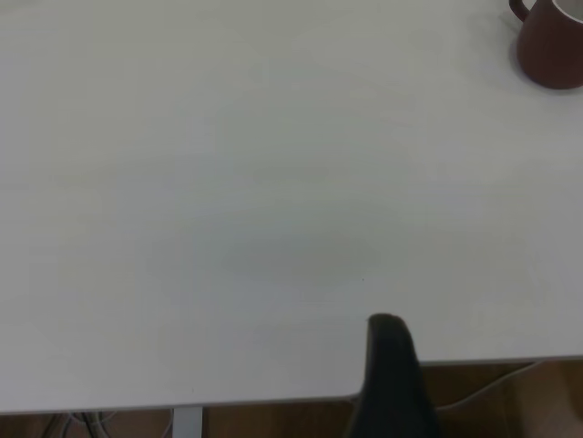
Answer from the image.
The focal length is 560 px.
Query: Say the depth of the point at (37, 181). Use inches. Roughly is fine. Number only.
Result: 21
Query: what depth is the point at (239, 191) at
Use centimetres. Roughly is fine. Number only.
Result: 52
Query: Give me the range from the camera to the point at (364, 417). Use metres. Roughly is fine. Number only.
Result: 0.09
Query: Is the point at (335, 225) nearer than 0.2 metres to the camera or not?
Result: Nope.
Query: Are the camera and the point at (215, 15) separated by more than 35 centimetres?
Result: Yep.
